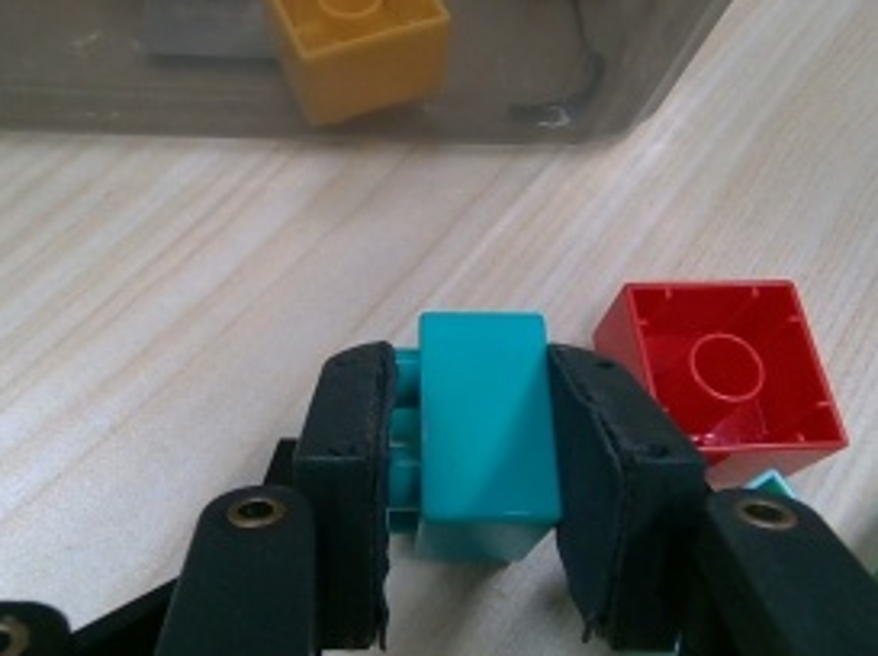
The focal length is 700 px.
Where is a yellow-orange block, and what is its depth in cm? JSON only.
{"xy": [365, 33], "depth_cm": 13.1}
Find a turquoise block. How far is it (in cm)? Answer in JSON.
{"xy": [487, 432], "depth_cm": 9.2}
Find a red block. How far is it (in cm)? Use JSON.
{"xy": [709, 339], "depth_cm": 12.0}
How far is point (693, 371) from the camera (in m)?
0.12
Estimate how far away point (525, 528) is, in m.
0.09
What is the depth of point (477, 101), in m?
0.15
